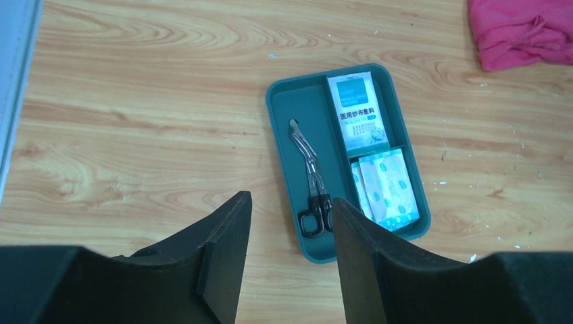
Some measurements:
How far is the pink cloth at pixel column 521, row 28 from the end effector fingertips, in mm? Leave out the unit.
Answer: 417
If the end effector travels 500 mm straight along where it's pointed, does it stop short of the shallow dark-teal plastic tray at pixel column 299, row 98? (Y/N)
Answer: N
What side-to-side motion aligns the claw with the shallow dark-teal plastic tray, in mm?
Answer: 7 right
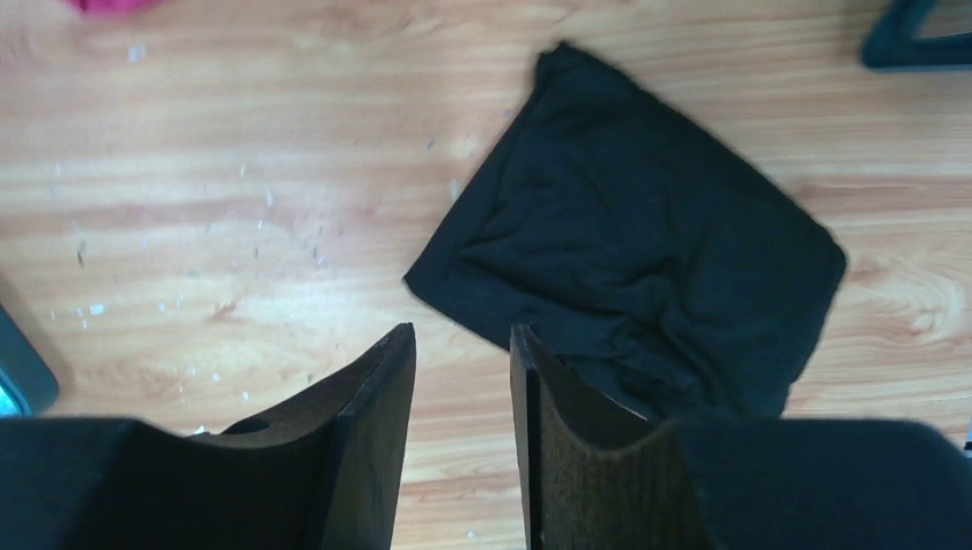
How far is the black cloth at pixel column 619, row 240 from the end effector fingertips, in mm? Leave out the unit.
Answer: 146
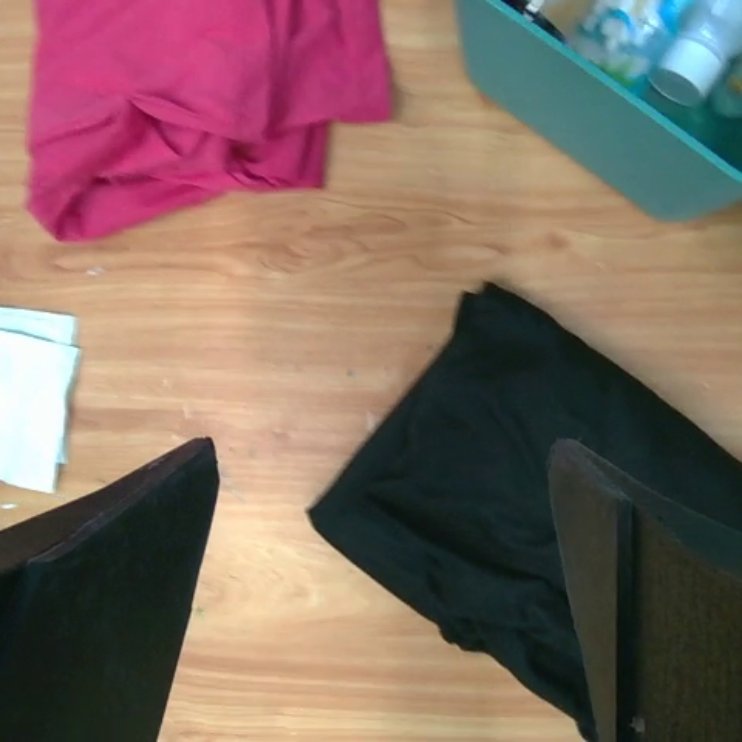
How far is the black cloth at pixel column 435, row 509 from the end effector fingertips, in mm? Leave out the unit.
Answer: 192
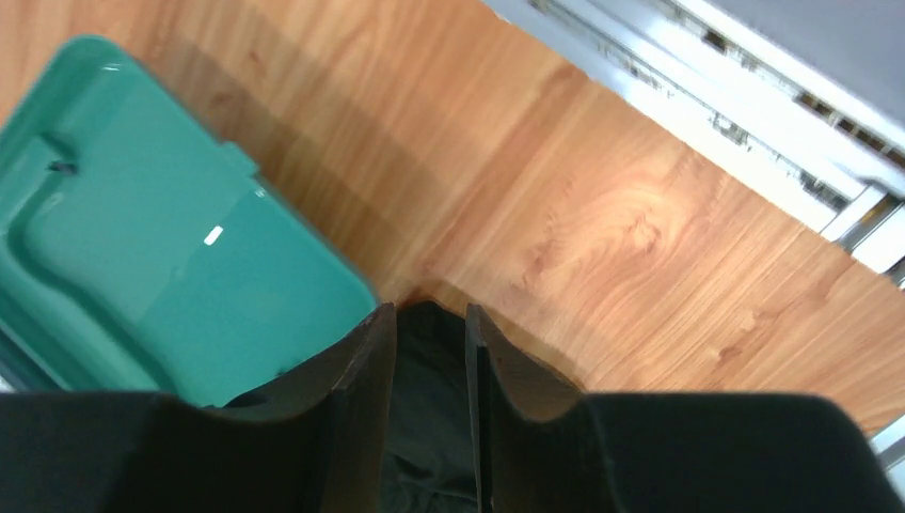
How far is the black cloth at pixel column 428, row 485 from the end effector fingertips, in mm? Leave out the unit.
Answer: 184
